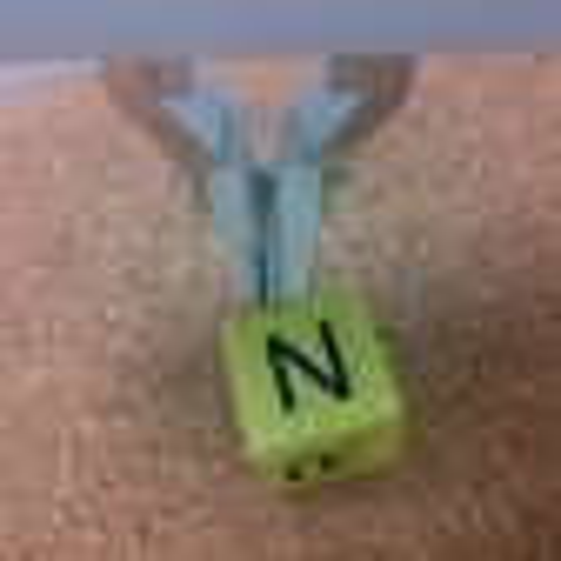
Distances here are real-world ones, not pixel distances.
Query: Measure the straight-line distance from pixel column 217, row 317 to pixel column 30, row 76.
Result: 7.2 inches
Query: Looking at this photo, what's the depth of pixel column 83, row 337?
Result: 8.9 inches
Query: Let me know the depth of pixel column 30, row 76.
Result: 13.2 inches
Query: From this vantage point, how far off is pixel column 130, row 223?
Result: 10.2 inches
Query: Given pixel column 530, row 530 and pixel column 217, row 317, return the one closer to the camera.
Result: Pixel column 530, row 530
Query: How far does the camera sit from pixel column 163, row 317?
Result: 8.9 inches
Query: Please report the distance between the lens and pixel column 43, row 377.
Result: 8.6 inches
Query: I want to know how far pixel column 83, row 337 is from pixel column 163, row 317.
Result: 1.0 inches
